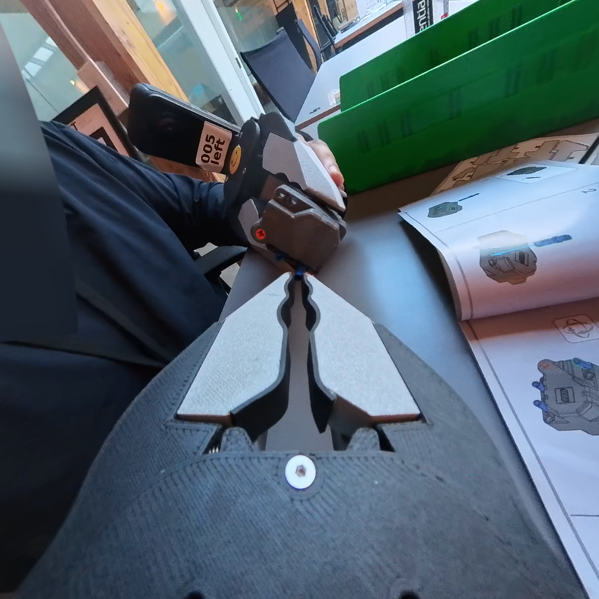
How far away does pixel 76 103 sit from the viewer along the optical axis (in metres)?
0.633

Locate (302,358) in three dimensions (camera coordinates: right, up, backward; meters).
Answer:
(0.003, -0.051, -0.220)

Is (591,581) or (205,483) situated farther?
(591,581)

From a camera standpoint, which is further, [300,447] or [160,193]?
[160,193]

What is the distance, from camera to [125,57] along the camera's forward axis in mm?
700

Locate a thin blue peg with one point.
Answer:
(299,271)

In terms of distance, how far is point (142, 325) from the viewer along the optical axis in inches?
11.59

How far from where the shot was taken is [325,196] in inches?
5.78

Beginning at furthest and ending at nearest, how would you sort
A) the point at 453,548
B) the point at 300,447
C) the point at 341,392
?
1. the point at 300,447
2. the point at 341,392
3. the point at 453,548

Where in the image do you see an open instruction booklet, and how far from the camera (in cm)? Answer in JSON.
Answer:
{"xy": [518, 275], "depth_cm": 14.4}

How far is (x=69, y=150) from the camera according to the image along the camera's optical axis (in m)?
0.296

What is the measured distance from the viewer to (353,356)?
0.268 feet

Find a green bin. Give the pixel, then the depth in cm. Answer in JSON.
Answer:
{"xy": [470, 107], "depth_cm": 25.1}

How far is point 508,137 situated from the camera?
0.882 ft

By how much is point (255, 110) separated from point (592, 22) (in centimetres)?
518.3

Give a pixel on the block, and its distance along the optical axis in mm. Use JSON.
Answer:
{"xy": [298, 231], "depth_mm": 145}

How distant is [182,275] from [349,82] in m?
0.405

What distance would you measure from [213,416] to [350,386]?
0.037 meters

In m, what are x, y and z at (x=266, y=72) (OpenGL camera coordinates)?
(-0.138, 0.955, -1.057)

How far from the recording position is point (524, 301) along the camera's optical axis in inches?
5.79

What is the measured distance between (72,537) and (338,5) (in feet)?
19.861
